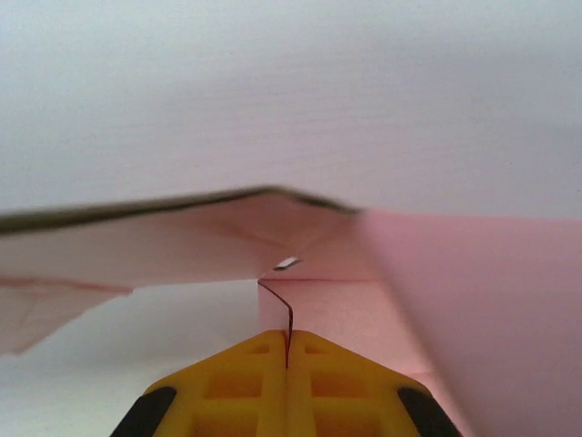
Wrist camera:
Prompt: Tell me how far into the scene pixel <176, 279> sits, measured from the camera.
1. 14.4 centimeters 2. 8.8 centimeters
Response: 1

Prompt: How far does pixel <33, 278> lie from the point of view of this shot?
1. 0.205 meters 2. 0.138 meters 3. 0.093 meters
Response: 2

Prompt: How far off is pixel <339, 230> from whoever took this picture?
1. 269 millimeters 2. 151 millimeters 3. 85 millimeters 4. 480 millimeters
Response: 2

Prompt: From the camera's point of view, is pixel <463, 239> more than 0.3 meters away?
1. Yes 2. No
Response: 2

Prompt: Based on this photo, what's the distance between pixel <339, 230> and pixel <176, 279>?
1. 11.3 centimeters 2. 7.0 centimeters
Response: 2

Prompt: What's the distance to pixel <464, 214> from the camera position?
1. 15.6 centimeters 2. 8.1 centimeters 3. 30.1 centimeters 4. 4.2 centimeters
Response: 1

